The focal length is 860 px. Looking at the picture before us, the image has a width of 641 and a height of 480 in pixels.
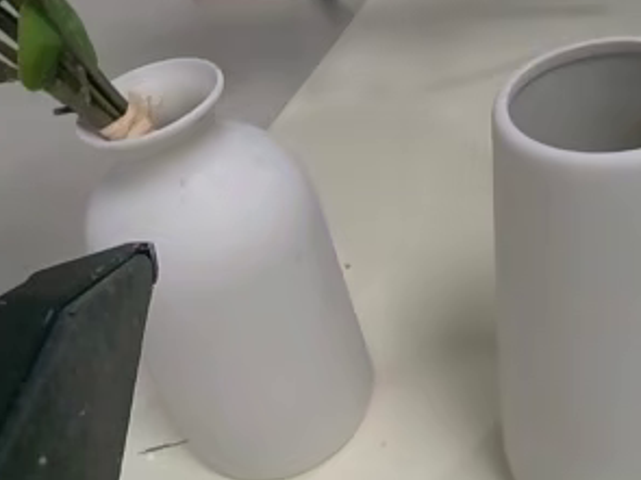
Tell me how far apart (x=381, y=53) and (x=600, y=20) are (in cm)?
13.2

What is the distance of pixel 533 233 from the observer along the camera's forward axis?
20.4cm

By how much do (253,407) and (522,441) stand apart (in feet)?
0.291

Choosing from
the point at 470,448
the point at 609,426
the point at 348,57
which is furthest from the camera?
the point at 348,57

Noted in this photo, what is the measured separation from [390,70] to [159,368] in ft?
0.921

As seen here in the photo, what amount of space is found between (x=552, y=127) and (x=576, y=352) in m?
0.059

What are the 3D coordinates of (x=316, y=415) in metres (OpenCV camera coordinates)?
(-0.001, 0.060, 0.297)

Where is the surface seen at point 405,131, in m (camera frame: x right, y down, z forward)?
(0.045, -0.058, 0.454)

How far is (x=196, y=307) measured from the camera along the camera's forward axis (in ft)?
0.855

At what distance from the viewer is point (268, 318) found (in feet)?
0.875

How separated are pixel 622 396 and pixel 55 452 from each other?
174 millimetres

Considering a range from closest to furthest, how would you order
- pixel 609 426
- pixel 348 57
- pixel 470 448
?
pixel 609 426
pixel 470 448
pixel 348 57

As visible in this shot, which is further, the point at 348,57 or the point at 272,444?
the point at 348,57

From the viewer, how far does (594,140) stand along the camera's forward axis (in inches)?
9.02

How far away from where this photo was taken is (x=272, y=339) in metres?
0.271

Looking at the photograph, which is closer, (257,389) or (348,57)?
(257,389)

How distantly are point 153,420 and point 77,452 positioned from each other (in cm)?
27.9

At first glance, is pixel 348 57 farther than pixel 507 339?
Yes

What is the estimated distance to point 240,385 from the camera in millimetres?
279

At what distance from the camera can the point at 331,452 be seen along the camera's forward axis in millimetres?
312

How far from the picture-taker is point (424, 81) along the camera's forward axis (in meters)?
0.487

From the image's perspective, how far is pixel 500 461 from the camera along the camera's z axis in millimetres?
294

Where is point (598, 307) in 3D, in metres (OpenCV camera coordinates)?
(0.066, 0.016, 0.202)
